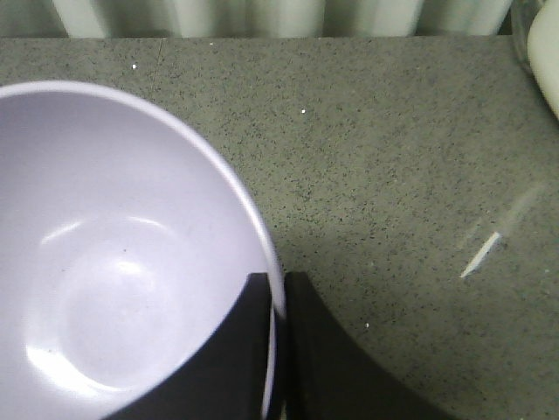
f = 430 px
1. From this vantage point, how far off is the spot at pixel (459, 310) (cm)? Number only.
35.7
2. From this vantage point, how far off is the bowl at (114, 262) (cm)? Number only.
16.8
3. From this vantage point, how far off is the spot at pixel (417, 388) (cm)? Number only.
32.6
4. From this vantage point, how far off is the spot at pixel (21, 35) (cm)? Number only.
55.0
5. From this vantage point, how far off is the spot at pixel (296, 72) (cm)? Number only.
50.6
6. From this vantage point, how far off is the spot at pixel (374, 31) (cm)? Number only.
54.8
